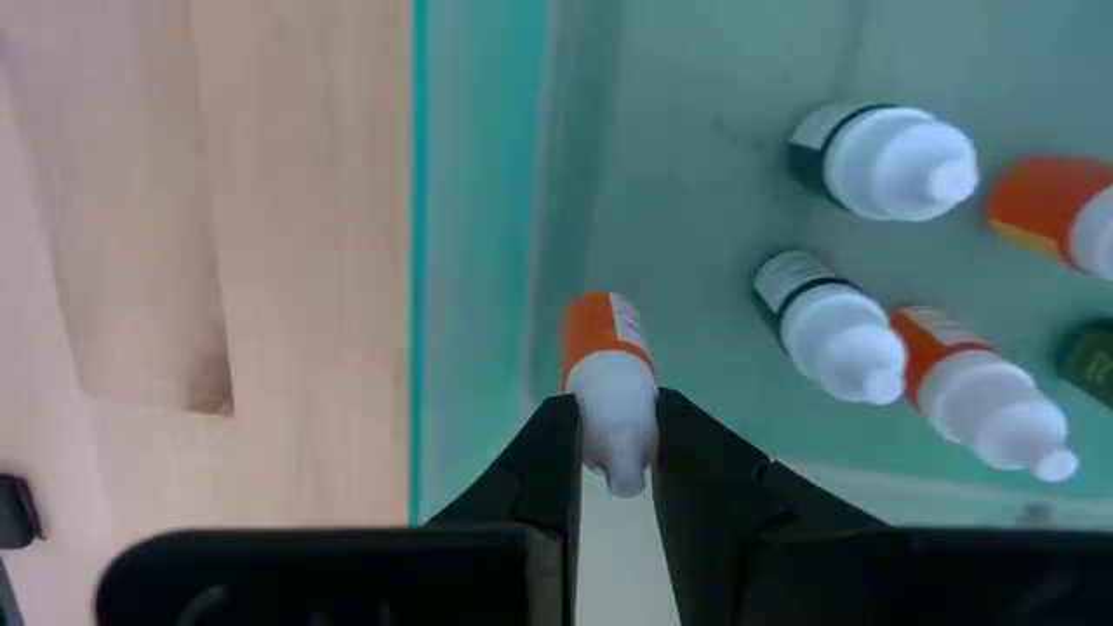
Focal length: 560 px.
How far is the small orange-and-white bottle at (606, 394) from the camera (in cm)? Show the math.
Actual size ≈ 1.3 cm
Edges: (573, 394), (656, 394)
Apparent size = 656 - 573 = 83 px
Distance from the camera = focal length × actual size / apparent size = 560 × 1.3 / 83 = 8.8 cm
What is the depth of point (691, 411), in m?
0.094
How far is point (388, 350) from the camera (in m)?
0.138
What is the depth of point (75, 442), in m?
0.159
